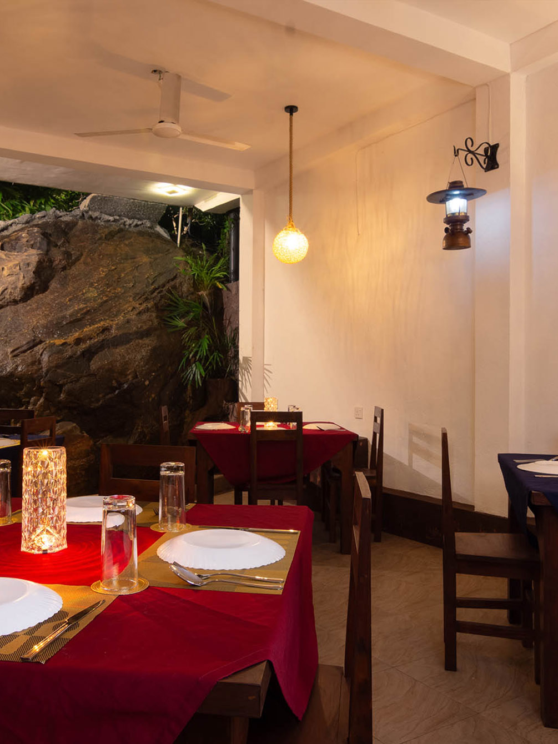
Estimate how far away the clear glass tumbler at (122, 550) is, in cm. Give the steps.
Edge pixels: (119, 495), (119, 594)
Physical size parallel to the image plane ≈ 19.8 cm
Size in the image = 594 - 495 = 99 px
Focal length ≈ 620 px
Distance from the camera = focal length * physical size / size in the image = 620 * 19.8 / 99 = 124.0 cm
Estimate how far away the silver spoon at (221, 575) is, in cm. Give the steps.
Edge pixels: (171, 570), (282, 588)
Physical size parallel to the image plane ≈ 23.4 cm
Size in the image = sqrt((282 - 171)^2 + (588 - 570)^2) = 112 px
Distance from the camera = focal length * physical size / size in the image = 620 * 23.4 / 112 = 129.5 cm
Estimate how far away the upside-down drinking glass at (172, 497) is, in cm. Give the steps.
Edge pixels: (172, 461), (172, 532)
Physical size parallel to the image plane ≈ 19.4 cm
Size in the image = 532 - 461 = 71 px
Distance from the camera = focal length * physical size / size in the image = 620 * 19.4 / 71 = 169.4 cm
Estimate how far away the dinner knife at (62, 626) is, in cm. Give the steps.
Edge pixels: (22, 661), (100, 599)
Physical size parallel to the image plane ≈ 16.6 cm
Size in the image = sqrt((100 - 22)^2 + (661 - 599)^2) = 100 px
Distance from the camera = focal length * physical size / size in the image = 620 * 16.6 / 100 = 102.9 cm
